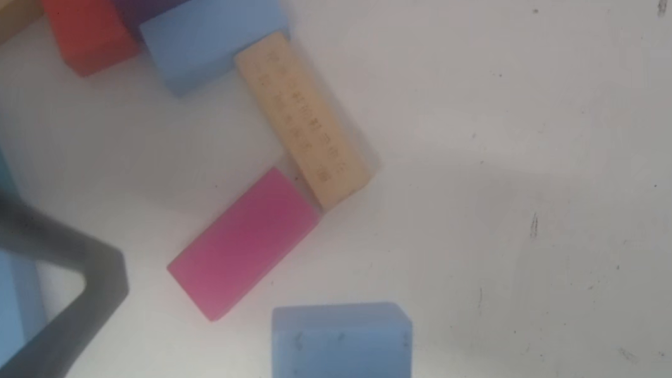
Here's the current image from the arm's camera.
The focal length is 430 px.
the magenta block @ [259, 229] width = 2.8 centimetres
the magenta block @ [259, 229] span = 5.7 centimetres
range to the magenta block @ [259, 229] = 16.7 centimetres
